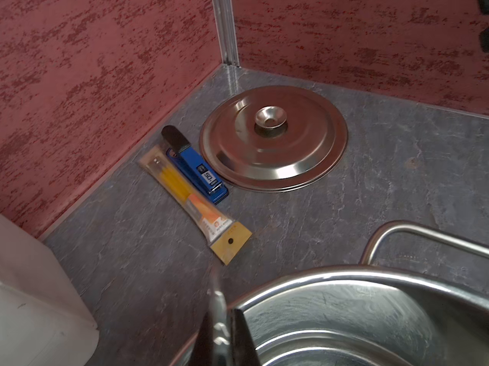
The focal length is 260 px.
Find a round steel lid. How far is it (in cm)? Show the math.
Position in the image: (274, 135)
Opposite edges: (200, 138), (347, 138)
Apparent size = 347 − 200 = 147 px
True size ≈ 25.9 cm
Depth = focal length × true size / apparent size = 260 × 25.9 / 147 = 45.8 cm
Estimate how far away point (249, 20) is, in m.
0.623
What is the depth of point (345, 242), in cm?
33.4
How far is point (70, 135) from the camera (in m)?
0.434
